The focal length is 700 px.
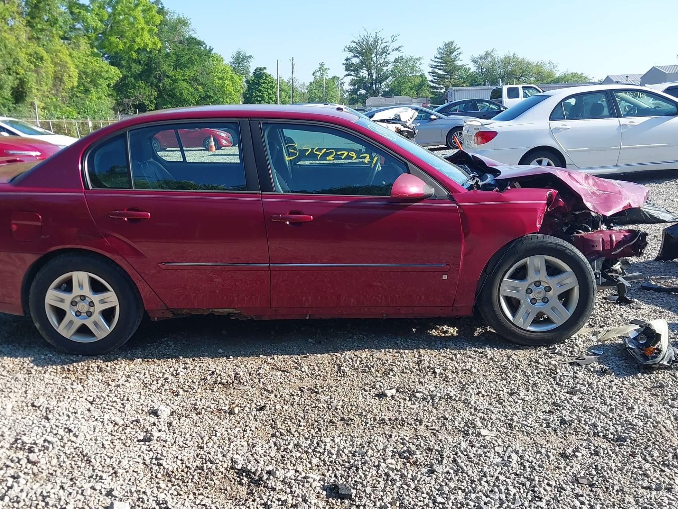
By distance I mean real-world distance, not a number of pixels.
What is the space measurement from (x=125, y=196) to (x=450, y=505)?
283 centimetres

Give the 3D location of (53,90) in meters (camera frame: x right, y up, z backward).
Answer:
(-16.32, 9.39, -39.43)

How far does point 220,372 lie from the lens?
439 cm

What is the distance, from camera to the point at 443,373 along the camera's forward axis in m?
4.35

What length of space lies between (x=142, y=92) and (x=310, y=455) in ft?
231

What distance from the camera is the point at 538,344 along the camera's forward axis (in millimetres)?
4777

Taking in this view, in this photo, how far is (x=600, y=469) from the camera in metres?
3.29

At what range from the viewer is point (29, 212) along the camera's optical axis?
177 inches

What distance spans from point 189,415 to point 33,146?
8.29 meters

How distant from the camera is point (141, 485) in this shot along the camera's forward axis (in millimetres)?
3110

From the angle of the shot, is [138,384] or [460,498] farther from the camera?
[138,384]

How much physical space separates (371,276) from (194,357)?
1.31 m

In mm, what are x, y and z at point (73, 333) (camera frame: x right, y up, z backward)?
(-1787, -527, -4581)

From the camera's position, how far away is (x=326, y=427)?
367 centimetres

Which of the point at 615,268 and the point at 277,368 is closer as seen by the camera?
the point at 277,368

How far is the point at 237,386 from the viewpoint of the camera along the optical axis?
13.7ft

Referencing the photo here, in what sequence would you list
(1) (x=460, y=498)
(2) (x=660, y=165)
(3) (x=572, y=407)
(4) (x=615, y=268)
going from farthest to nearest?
(2) (x=660, y=165)
(4) (x=615, y=268)
(3) (x=572, y=407)
(1) (x=460, y=498)

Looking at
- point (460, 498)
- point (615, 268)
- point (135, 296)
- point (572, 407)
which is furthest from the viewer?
point (615, 268)

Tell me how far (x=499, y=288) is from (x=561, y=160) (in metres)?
7.32

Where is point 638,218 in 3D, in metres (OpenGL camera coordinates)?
(2.54, 0.30, -6.12)

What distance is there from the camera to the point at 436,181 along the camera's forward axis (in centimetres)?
467

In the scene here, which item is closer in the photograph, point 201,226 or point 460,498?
point 460,498

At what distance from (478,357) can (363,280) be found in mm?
905
